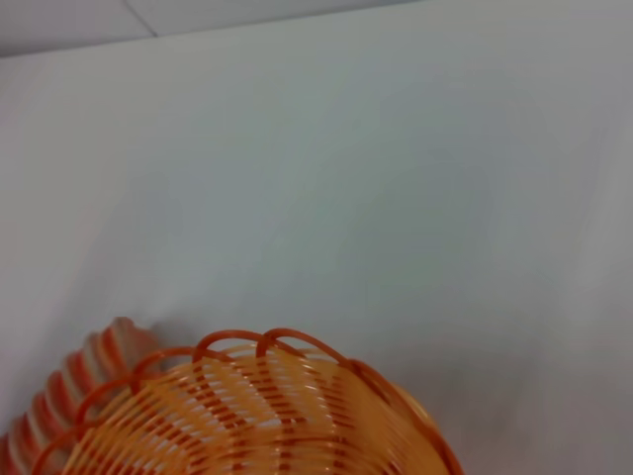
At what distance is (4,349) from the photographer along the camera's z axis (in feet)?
1.486

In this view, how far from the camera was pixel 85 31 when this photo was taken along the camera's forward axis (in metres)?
0.588

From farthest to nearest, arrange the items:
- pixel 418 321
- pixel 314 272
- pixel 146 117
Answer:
pixel 146 117 > pixel 314 272 > pixel 418 321

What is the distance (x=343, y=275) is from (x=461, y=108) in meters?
0.118

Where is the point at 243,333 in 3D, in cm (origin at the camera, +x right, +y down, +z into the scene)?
(-4.5, 5.5, 34.3)

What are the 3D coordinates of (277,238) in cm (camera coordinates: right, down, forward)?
(-2.8, 0.0, 37.1)

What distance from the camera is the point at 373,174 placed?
357 millimetres

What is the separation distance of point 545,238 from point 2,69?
0.660m

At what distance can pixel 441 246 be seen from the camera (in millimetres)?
312

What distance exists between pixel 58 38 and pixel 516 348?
563 millimetres

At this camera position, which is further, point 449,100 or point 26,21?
point 26,21

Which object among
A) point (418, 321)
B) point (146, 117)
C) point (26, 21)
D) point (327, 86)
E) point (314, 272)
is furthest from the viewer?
point (26, 21)

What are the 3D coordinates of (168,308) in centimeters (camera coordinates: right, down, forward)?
(-10.0, 4.5, 38.9)

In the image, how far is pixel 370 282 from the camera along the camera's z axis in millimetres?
323

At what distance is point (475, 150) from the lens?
0.329 m

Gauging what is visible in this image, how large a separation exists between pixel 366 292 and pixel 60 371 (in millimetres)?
189

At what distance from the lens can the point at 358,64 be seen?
407mm

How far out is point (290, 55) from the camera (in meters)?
0.448

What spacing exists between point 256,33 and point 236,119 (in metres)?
0.085

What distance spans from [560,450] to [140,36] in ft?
1.637

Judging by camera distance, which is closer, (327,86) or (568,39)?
(568,39)

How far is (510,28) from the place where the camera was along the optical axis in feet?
1.168
